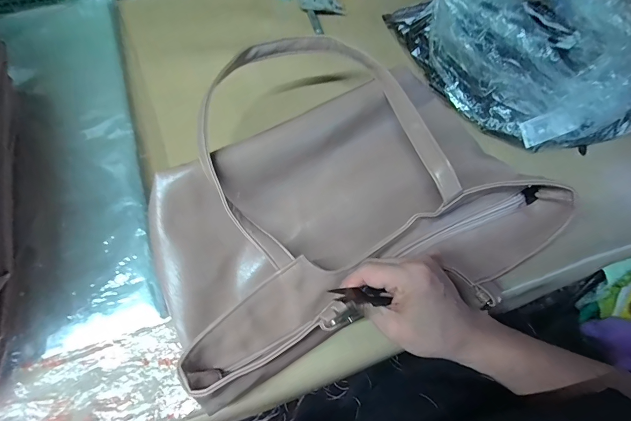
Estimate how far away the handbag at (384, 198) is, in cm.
35.8
